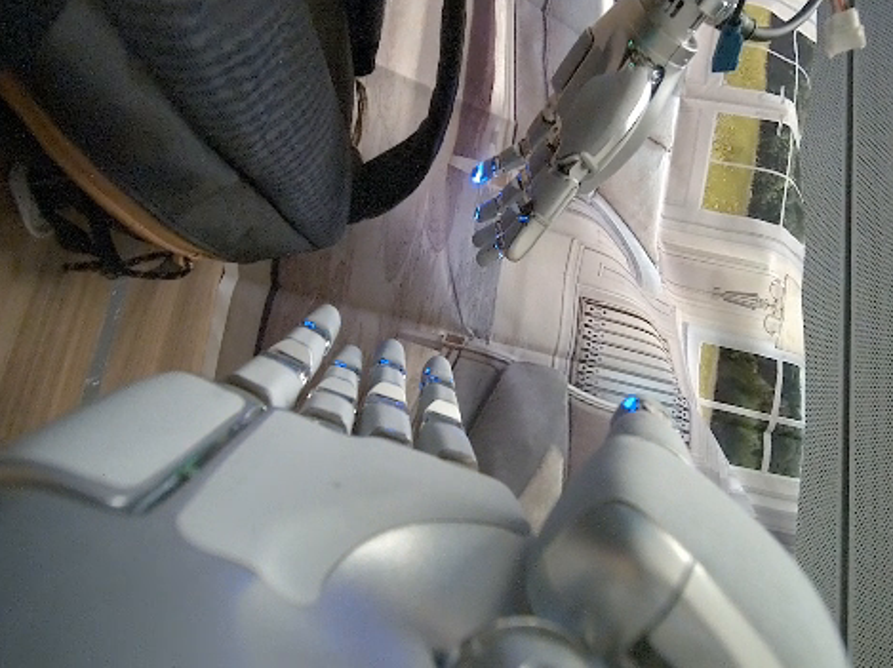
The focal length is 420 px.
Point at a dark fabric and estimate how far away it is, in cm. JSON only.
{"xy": [522, 421], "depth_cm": 48.4}
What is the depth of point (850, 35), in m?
0.220
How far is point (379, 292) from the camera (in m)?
0.457
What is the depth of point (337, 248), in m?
0.451
